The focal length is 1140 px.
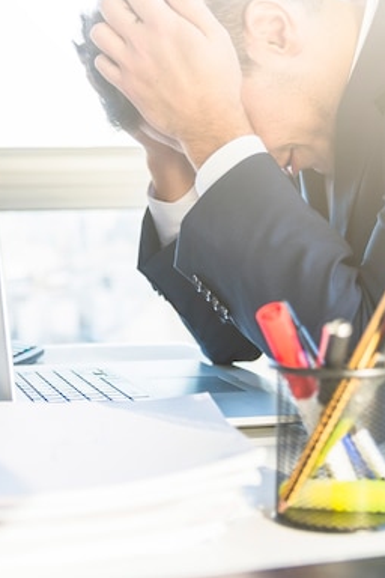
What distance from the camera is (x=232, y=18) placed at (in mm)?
1314

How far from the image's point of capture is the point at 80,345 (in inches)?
67.8

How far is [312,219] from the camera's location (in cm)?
109

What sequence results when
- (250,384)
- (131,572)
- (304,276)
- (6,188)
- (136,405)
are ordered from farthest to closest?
(6,188)
(250,384)
(304,276)
(136,405)
(131,572)

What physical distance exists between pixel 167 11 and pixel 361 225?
355 millimetres

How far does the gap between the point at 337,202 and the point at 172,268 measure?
23 centimetres

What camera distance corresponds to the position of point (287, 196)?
1082 mm

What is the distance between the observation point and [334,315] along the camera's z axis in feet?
3.51

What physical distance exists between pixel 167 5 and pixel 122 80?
0.10 m

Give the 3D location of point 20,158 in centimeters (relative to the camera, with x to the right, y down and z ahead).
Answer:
(-31, -23, 207)

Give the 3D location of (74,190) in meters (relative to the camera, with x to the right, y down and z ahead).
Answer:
(-0.22, -0.18, 2.11)

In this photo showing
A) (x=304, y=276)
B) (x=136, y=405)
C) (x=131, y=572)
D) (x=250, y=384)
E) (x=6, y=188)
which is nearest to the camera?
(x=131, y=572)

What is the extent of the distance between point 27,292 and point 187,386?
2.94ft

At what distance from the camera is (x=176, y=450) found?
70 centimetres

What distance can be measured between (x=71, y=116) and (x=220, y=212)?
105 centimetres

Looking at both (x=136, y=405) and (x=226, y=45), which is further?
(x=226, y=45)

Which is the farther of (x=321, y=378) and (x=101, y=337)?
(x=101, y=337)

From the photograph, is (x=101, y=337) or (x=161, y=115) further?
(x=101, y=337)

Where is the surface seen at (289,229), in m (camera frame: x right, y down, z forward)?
(0.09, -0.06, 1.08)

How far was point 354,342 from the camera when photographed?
0.75m

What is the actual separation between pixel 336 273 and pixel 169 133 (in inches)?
11.4

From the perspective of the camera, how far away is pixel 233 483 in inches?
25.9

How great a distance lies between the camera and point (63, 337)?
2181mm
